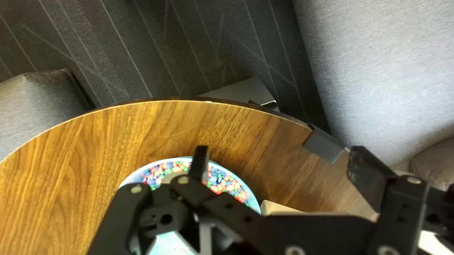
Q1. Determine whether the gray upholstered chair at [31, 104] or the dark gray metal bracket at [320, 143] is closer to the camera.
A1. The dark gray metal bracket.

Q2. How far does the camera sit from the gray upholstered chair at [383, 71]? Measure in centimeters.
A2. 94.8 centimetres.

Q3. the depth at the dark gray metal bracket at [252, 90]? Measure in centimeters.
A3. 125.2 centimetres.

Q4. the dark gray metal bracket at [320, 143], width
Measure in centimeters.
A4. 3.1 centimetres.

